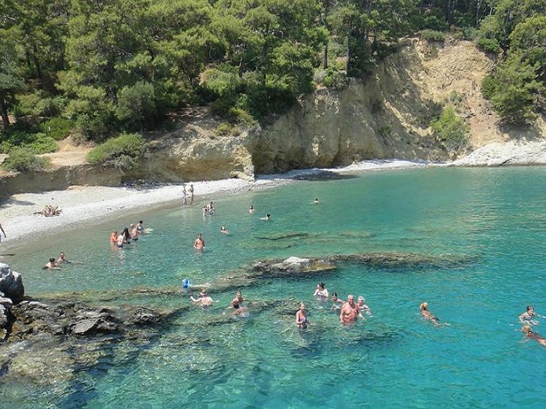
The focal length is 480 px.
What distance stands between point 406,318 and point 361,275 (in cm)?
505

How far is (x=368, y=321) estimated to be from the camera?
18732 millimetres

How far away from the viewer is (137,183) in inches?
1861

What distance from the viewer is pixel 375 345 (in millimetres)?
16876

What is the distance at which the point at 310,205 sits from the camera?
4137cm

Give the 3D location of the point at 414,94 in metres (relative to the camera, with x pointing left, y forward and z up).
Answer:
(-21.07, 70.64, 16.38)

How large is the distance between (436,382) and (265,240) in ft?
58.3

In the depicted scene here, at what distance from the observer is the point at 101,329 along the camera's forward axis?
18157 millimetres

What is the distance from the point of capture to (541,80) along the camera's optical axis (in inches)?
2650

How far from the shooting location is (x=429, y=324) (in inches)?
718

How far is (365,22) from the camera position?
6157cm

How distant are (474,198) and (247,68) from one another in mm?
30227

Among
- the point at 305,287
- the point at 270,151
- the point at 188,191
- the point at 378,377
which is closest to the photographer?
the point at 378,377

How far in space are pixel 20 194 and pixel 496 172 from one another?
5057cm

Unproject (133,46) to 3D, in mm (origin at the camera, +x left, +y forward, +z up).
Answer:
(13773, 48047, 15661)

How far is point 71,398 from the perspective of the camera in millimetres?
14220

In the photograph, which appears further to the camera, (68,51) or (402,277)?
(68,51)

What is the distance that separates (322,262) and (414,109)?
51181 mm

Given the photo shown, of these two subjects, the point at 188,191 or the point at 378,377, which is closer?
the point at 378,377

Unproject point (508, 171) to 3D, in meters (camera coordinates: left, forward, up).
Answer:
(-28.98, 57.84, 4.08)

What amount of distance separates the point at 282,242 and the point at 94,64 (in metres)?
28.1

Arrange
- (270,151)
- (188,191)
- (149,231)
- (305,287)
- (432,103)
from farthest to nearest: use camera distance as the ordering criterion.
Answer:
(432,103) → (270,151) → (188,191) → (149,231) → (305,287)

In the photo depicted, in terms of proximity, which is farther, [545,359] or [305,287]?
[305,287]
